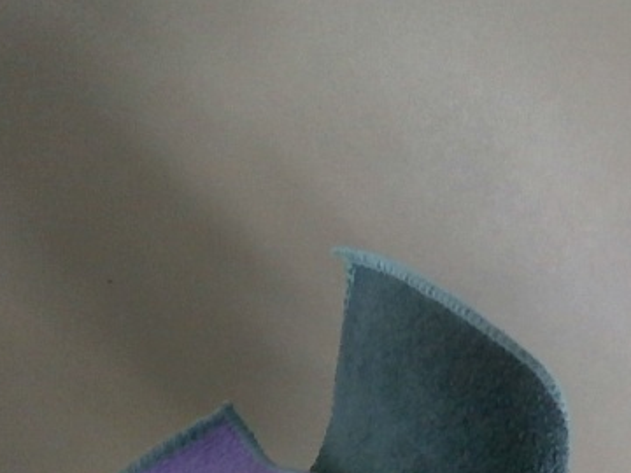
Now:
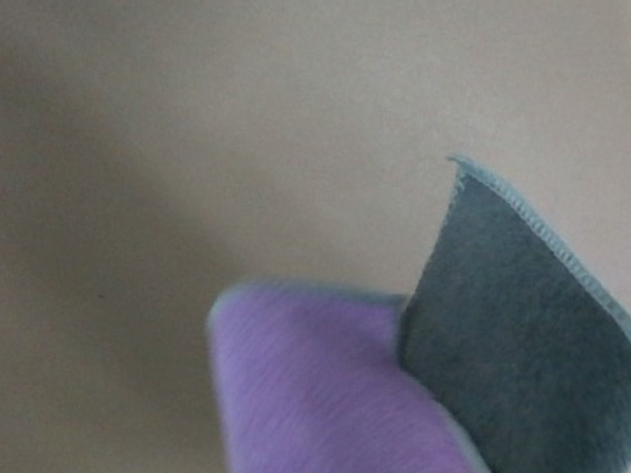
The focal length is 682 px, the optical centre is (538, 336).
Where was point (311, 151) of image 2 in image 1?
[332, 131]
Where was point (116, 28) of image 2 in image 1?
out of view
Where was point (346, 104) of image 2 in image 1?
[371, 81]
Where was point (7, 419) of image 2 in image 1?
[13, 406]
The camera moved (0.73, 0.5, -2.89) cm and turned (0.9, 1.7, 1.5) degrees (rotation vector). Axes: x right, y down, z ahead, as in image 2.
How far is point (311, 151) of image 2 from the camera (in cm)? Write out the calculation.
In image 1: (332, 131)
Lens distortion: small
With the camera's turn undone = (332, 131) rotated by (-0.9, -1.7, -1.5) degrees = (306, 146)
Disparity in x = 306 - 311 = -5 px, too small to triangulate
Depth ≈ 42.9 cm
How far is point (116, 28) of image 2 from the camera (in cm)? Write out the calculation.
In image 1: out of view, so can't triangulate
Depth ≈ 36.0 cm
